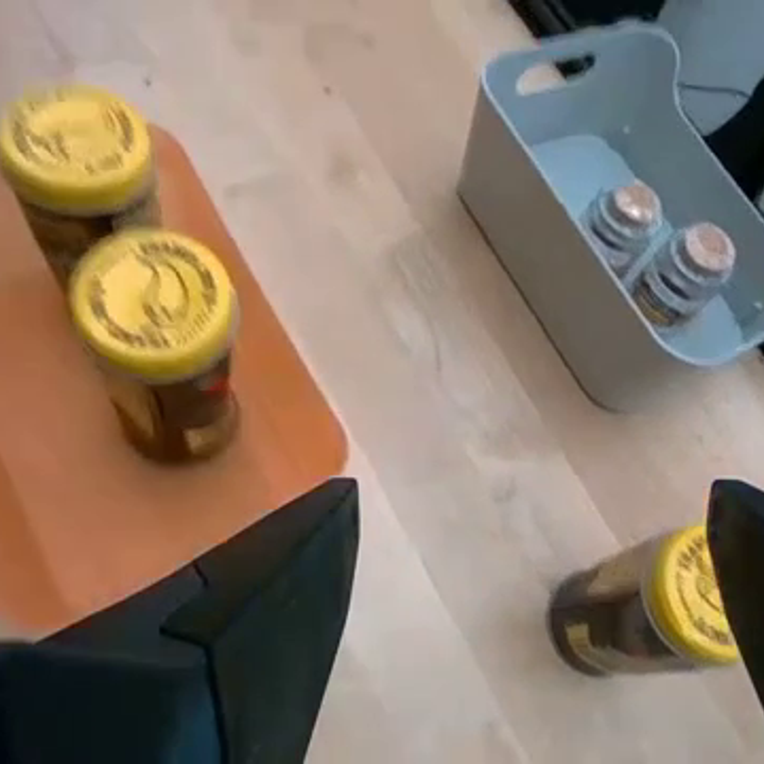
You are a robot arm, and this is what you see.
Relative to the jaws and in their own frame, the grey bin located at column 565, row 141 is 51 millimetres right, 47 millimetres up and 382 millimetres forward.
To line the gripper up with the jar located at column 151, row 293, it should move 112 millimetres left and 6 millimetres up.
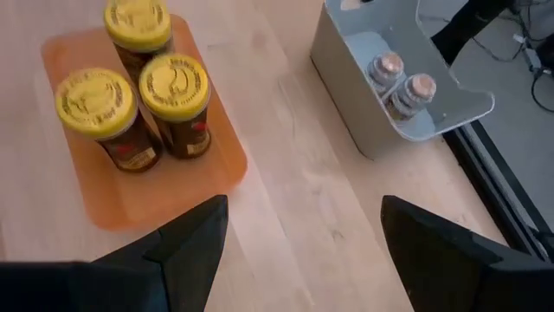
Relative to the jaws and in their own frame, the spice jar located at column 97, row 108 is 132 millimetres left, 21 millimetres up and 90 millimetres forward.
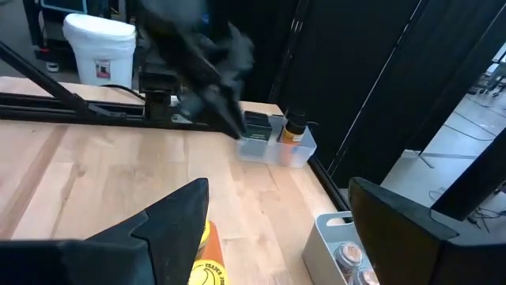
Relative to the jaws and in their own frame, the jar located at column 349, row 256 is 128 millimetres right, 231 millimetres down and 199 millimetres forward.
